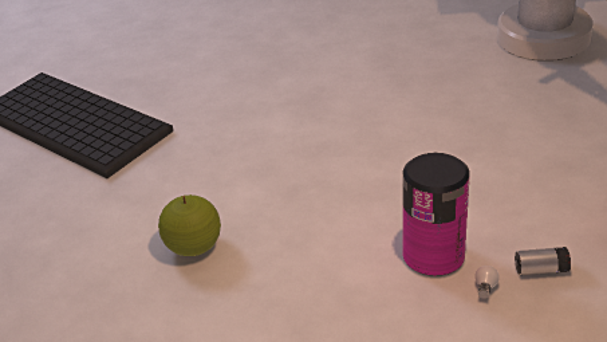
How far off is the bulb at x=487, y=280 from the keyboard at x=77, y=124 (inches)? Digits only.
24.6
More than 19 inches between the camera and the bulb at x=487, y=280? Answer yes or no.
Yes.
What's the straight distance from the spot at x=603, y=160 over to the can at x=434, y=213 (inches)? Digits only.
12.1
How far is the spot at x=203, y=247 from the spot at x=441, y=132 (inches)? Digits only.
14.8
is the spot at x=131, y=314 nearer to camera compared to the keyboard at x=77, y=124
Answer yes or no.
Yes.
